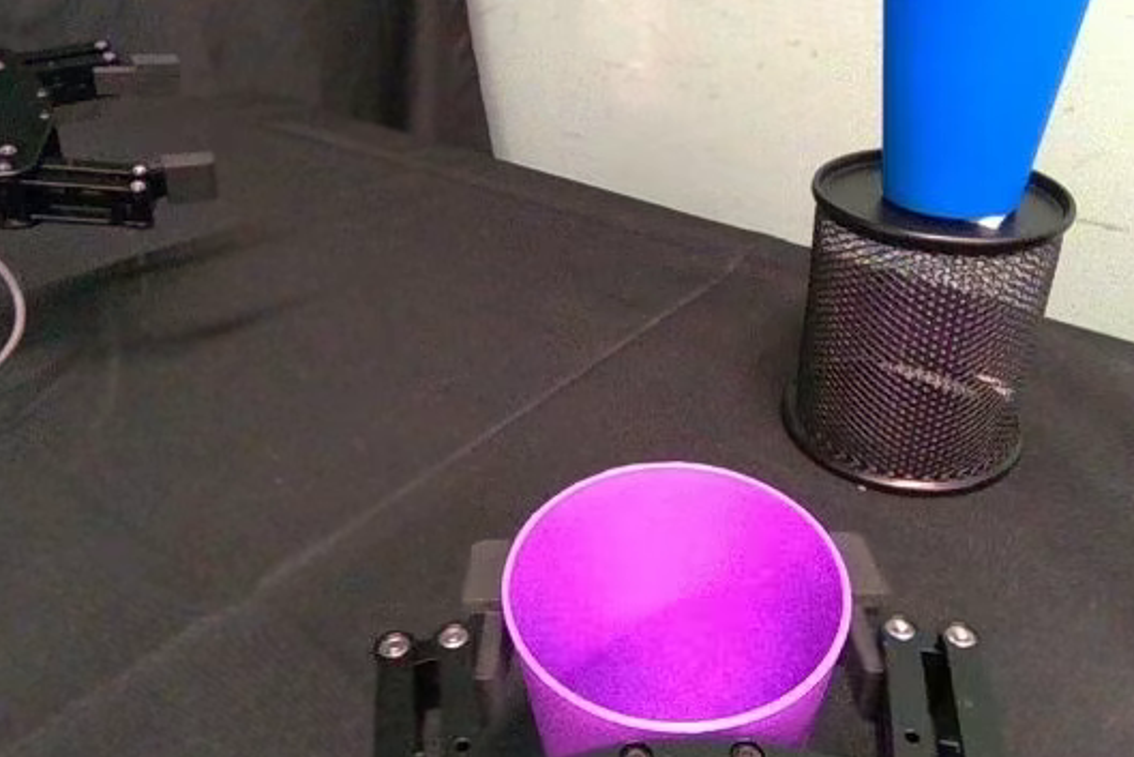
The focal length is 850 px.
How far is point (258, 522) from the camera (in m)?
0.28
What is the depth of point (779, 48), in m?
0.75
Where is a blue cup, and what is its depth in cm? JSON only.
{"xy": [985, 65], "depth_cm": 24.1}
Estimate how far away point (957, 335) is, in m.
0.27
